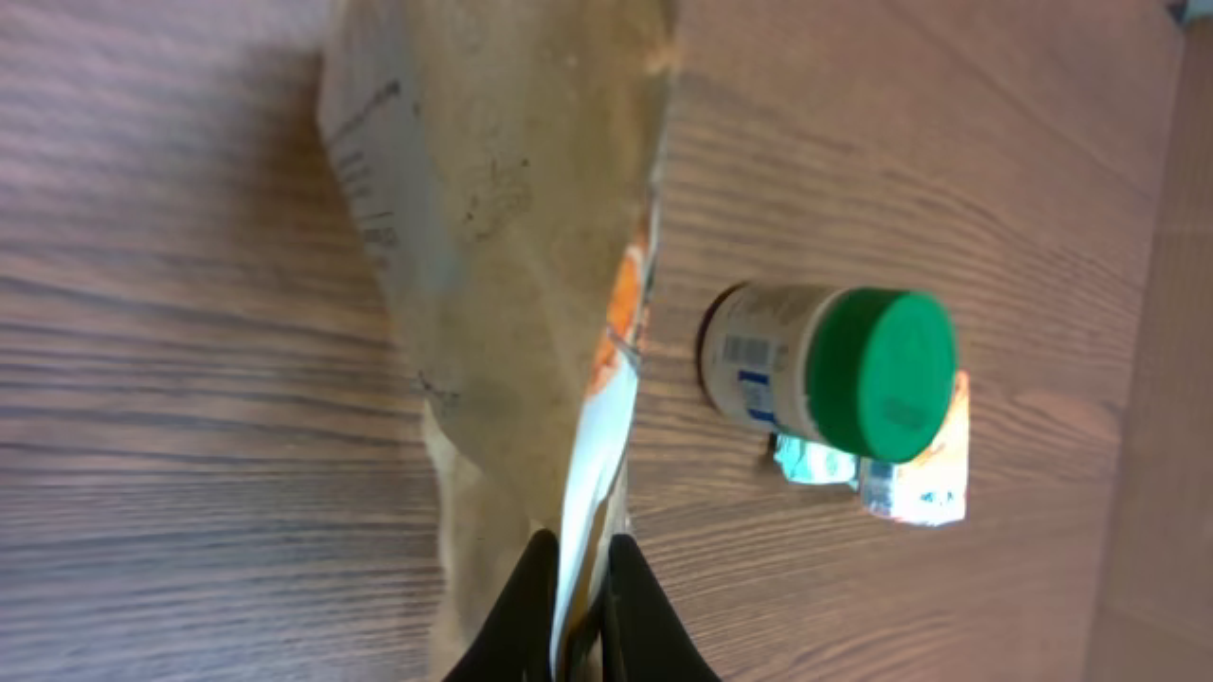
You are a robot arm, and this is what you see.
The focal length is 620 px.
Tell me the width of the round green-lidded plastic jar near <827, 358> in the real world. 0.058 m.
